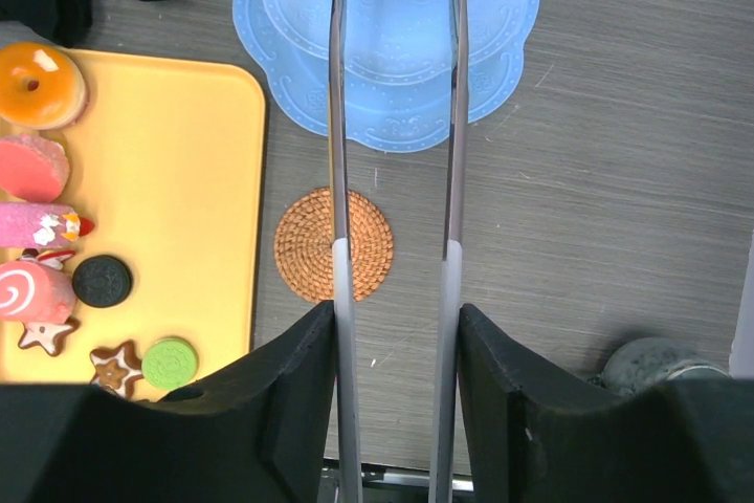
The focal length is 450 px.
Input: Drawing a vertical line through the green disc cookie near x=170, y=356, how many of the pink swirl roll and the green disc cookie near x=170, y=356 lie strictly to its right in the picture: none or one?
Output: None
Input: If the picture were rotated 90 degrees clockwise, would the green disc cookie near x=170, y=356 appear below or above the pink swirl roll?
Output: Below
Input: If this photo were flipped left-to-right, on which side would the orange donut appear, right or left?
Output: Right
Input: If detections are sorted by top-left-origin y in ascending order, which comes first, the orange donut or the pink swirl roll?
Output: The orange donut
